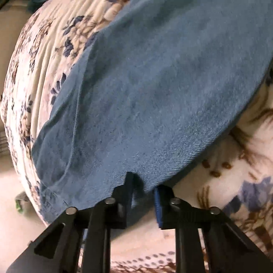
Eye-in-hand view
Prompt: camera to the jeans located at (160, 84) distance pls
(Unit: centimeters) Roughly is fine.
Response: The camera is 10 cm from the jeans located at (160, 84).

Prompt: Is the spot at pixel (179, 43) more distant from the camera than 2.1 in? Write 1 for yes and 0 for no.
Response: 1

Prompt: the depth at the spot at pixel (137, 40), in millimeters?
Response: I'd estimate 112 mm.

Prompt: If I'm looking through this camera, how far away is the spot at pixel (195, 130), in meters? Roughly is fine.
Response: The spot at pixel (195, 130) sits about 0.09 m away.

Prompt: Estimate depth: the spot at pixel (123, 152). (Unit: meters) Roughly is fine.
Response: The camera is 0.12 m from the spot at pixel (123, 152).

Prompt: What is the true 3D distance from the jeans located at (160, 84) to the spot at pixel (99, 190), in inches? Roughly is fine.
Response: My estimate is 5 in.

